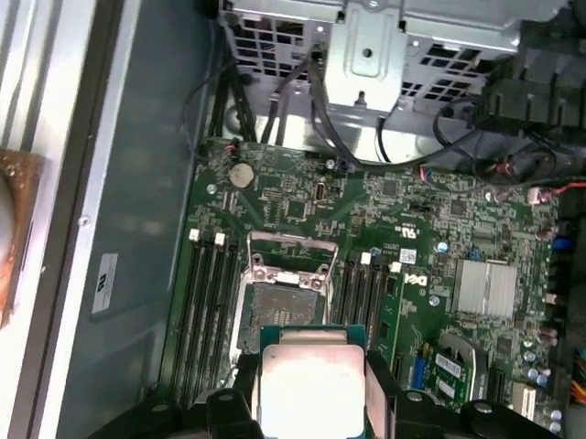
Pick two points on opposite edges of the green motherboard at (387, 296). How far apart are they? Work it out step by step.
Real size ≈ 29.9 cm
Edge pixels: (178, 268), (542, 317)
Apparent size = √((542 - 178)² + (317 - 268)²) = 367 px
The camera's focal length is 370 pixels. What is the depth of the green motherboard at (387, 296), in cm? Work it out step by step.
Depth = focal length · real size / apparent size = 370 · 29.9 / 367 = 30.1 cm
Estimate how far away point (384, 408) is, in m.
0.116
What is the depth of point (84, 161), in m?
0.152
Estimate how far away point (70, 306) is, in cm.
14.8
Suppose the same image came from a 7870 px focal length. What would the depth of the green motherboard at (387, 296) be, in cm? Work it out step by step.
Depth = focal length · real size / apparent size = 7870 · 29.9 / 367 = 641.2 cm
